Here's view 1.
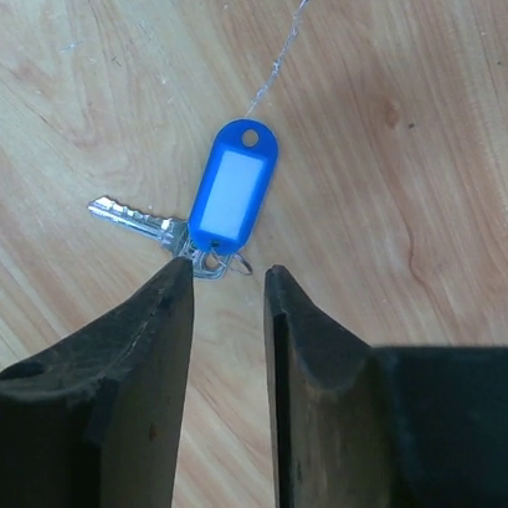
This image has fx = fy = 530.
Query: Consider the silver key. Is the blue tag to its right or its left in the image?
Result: right
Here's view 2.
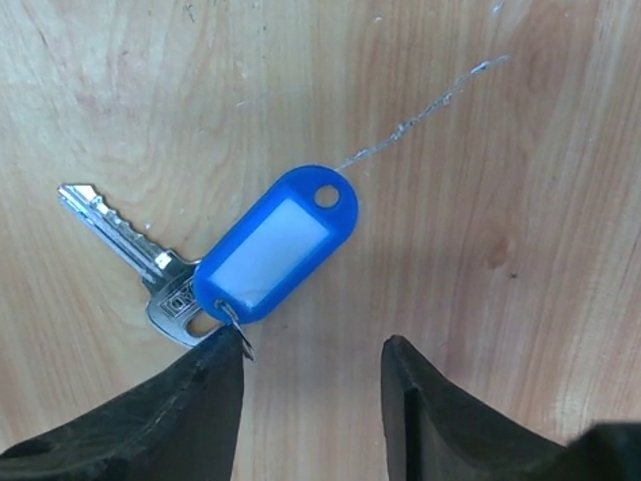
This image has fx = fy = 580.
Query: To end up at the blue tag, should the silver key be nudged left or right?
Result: right
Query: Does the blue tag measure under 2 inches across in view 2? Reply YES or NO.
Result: YES.
